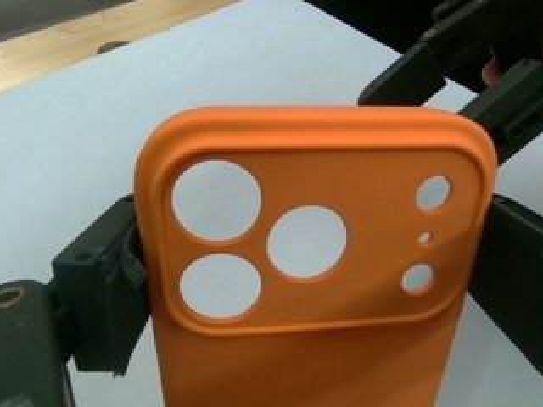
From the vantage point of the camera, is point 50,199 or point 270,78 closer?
point 50,199

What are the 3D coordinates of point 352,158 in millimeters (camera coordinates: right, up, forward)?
(14, 8, 66)

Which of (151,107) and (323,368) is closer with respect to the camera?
(323,368)

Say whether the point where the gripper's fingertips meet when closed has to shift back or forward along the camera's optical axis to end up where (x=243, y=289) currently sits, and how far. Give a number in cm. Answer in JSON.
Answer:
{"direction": "forward", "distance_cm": 12.4}

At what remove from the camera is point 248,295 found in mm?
236

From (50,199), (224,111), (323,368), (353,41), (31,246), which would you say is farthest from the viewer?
(353,41)

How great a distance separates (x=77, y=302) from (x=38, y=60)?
0.40 metres

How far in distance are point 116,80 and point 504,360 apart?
380mm

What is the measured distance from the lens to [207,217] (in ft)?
0.88

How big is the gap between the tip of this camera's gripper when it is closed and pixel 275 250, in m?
0.15

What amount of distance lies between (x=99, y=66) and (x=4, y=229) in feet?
0.60

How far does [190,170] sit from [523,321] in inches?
9.95

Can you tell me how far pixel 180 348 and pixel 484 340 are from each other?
23.6 cm

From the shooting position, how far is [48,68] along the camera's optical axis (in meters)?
0.37

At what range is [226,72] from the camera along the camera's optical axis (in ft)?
1.23

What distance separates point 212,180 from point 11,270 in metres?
0.14

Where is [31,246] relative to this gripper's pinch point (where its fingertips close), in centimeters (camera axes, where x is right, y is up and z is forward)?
(-16.2, -2.0, 11.9)

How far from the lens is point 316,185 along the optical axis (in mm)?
67

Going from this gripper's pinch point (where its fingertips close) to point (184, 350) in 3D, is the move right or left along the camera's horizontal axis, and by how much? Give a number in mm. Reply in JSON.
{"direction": "left", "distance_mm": 29}

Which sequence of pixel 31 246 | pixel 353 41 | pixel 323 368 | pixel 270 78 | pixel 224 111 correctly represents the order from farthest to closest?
1. pixel 353 41
2. pixel 270 78
3. pixel 31 246
4. pixel 323 368
5. pixel 224 111

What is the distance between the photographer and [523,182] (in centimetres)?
34.1

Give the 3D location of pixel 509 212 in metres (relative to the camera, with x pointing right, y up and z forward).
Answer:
(0.046, -0.002, 0.071)

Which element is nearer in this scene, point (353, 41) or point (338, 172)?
point (338, 172)

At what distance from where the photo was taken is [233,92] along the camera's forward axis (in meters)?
0.36

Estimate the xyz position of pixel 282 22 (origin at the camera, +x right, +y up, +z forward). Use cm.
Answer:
(1.4, 22.3, 45.3)

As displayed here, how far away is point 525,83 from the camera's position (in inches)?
4.46

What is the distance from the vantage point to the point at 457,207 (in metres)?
0.07
